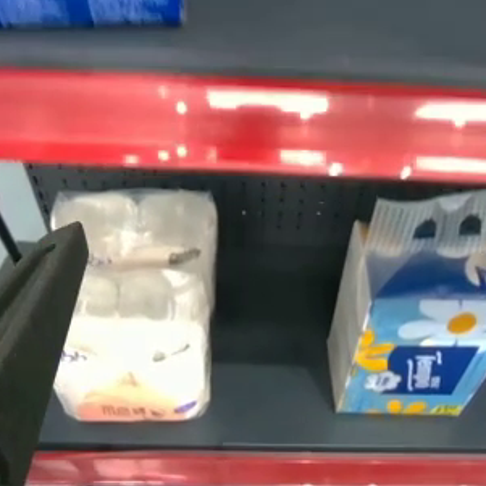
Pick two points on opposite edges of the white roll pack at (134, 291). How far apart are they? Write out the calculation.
Physical span ≈ 23.3 cm
Opposite edges: (134, 189), (134, 420)
Apparent span = 420 − 189 = 231 px
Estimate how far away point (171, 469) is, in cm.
53.7
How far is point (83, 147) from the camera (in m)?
0.228
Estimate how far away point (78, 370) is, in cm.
47.6
